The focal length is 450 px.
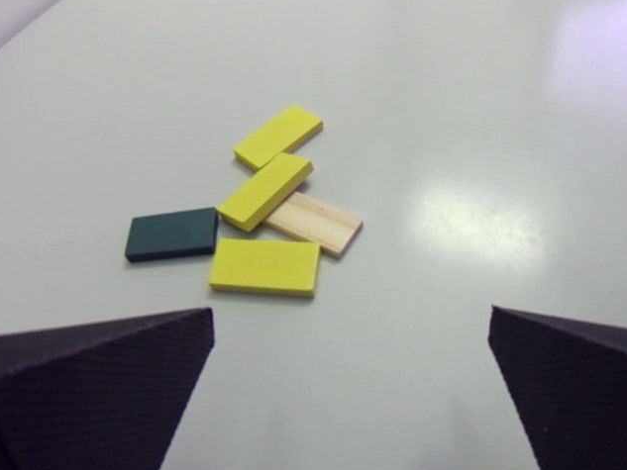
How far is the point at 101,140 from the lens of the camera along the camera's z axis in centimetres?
24.4

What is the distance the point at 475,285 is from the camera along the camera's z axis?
0.16 m

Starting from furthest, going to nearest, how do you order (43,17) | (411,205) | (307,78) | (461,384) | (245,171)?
(43,17), (307,78), (245,171), (411,205), (461,384)

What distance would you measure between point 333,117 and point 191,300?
0.12 metres

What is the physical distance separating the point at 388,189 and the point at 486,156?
2.00 inches

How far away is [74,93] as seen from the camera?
0.28 metres

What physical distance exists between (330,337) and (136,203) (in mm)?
118

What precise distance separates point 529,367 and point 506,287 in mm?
76

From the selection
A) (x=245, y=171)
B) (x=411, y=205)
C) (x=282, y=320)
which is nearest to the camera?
(x=282, y=320)

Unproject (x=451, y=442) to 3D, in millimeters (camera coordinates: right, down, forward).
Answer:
(43, 68, 130)

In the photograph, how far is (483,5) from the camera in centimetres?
28.2

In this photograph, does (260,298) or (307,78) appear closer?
(260,298)

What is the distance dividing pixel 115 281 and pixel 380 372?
0.12m

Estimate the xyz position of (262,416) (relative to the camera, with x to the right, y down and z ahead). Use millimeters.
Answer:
(-18, 62, 144)

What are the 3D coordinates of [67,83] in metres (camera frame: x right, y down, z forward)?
(-0.190, -0.111, 0.294)

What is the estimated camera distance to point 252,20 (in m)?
0.30

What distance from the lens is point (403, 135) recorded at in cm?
21.1

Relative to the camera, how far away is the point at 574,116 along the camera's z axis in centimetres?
20.5

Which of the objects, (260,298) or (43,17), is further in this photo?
(43,17)

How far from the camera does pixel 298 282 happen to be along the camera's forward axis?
0.17 m

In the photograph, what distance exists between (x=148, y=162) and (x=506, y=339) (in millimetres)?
194

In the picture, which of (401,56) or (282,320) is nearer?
(282,320)

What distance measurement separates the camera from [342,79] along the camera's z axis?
9.60 inches
